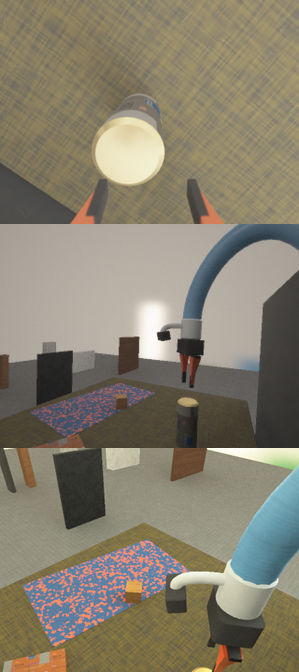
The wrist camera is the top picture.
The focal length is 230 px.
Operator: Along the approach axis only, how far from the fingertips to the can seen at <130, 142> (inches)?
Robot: 1.5
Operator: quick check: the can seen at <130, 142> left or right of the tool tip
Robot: left
